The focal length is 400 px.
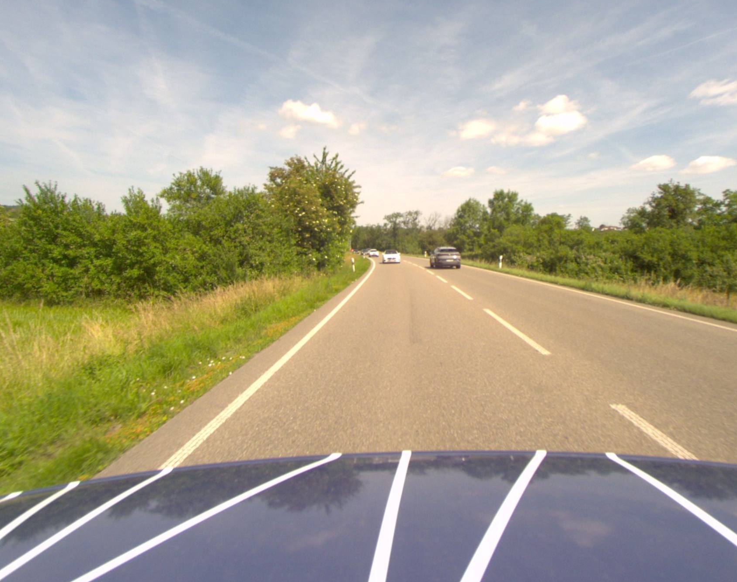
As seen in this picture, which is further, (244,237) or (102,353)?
(244,237)

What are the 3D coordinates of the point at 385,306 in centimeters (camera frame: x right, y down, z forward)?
(52, 42, 1146)

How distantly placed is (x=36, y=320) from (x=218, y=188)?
28.4 feet

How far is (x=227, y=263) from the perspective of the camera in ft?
54.8

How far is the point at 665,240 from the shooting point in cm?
3094

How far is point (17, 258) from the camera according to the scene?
15.7m

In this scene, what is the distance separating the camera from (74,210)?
16931mm

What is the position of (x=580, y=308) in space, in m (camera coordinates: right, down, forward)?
(5.51, 0.45, 9.89)

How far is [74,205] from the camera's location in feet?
56.3

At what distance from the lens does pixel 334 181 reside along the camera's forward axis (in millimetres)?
23943

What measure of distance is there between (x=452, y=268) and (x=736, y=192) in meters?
32.1

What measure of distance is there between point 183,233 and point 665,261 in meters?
35.4

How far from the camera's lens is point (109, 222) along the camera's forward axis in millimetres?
16952

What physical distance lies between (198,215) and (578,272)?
2903cm

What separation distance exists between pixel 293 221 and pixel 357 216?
10.7 metres

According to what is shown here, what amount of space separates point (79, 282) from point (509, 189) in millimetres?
49899

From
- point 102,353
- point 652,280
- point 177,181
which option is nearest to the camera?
point 102,353

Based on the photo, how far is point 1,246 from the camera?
1529 centimetres

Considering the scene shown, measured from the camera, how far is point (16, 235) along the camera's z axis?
16.0 meters

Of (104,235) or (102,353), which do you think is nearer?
(102,353)

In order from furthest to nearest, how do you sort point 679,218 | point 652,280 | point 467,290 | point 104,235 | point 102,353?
point 679,218 > point 652,280 > point 104,235 > point 467,290 > point 102,353

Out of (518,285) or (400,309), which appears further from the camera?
(518,285)

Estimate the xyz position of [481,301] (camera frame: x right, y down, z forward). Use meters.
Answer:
(3.43, 0.30, 11.78)
